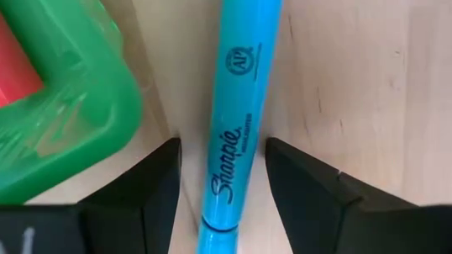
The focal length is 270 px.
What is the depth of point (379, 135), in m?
0.112
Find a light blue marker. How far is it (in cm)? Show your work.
Pixel: (239, 111)
Edge pixels: (212, 104), (263, 109)
Apparent size = √((263 − 212)² + (109 − 104)²) = 51 px
True size ≈ 1.7 cm
Depth = focal length × true size / apparent size = 270 × 1.7 / 51 = 9.0 cm
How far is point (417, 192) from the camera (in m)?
0.123
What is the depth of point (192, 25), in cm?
9.4
